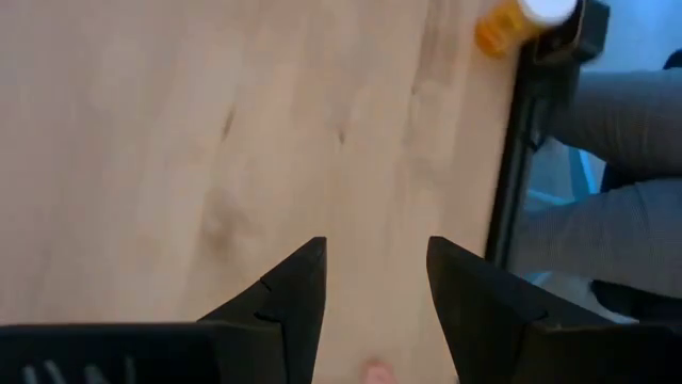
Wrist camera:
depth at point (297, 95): 10.9 in.
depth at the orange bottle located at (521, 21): 10.1 in.
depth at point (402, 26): 11.6 in.
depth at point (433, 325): 11.6 in.
